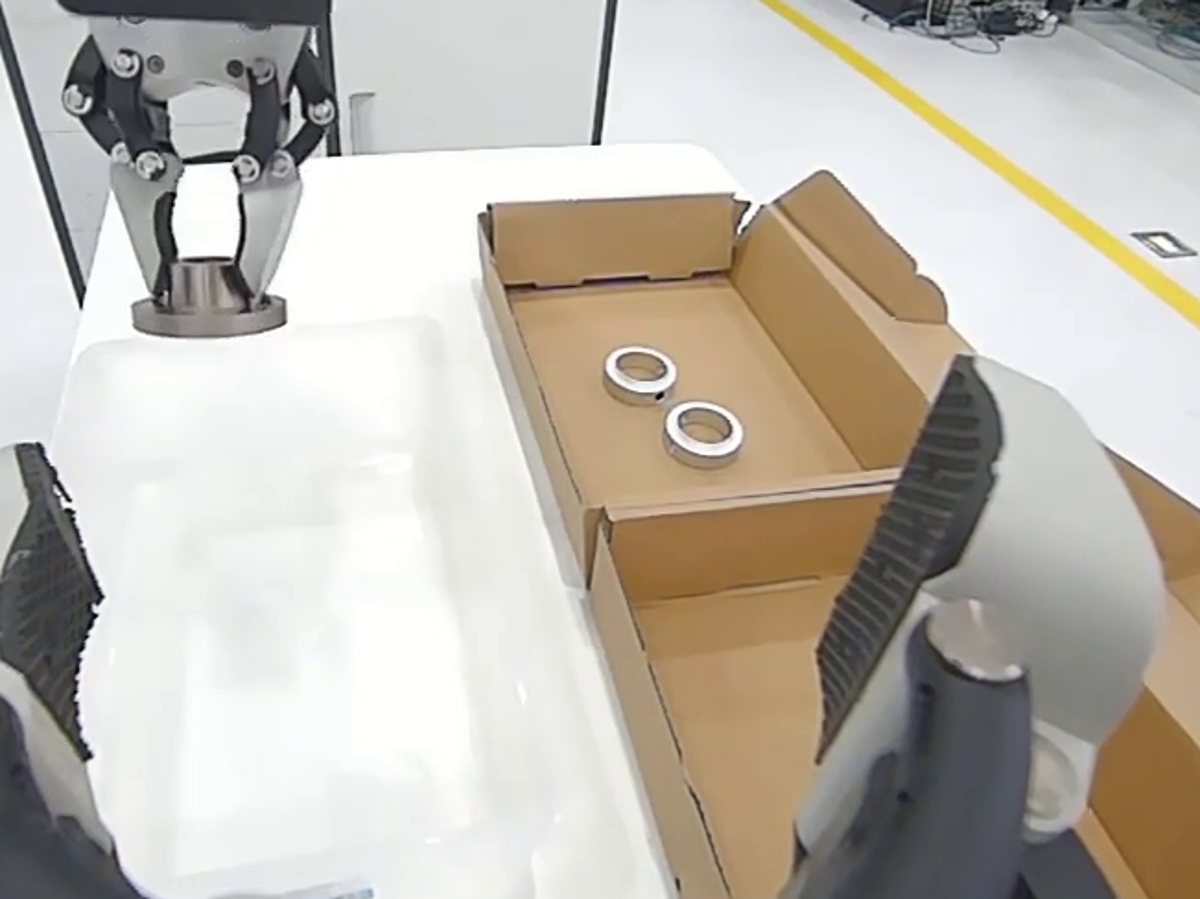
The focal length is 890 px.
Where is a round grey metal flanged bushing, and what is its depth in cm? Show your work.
Location: (207, 314)
Endpoints: (152, 297), (279, 297)
Size in pixels = 279 - 152 = 127 px
Actual size ≈ 4.4 cm
Distance from the camera = focal length · actual size / size in pixels = 890 · 4.4 / 127 = 30.8 cm
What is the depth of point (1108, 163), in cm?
262.8
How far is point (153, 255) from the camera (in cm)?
32.0
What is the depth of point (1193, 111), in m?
2.99
